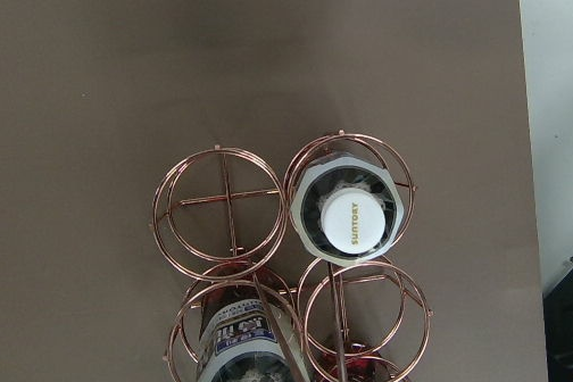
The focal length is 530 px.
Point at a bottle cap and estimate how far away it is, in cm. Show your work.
Position in the image: (353, 215)
Opposite edges: (353, 188), (353, 254)
Apparent size = 254 − 188 = 66 px
Physical size ≈ 3.1 cm
Depth = focal length × physical size / apparent size = 530 × 3.1 / 66 = 24.9 cm
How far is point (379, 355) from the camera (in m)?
0.465
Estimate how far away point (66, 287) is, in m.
0.435
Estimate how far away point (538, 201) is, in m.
0.599
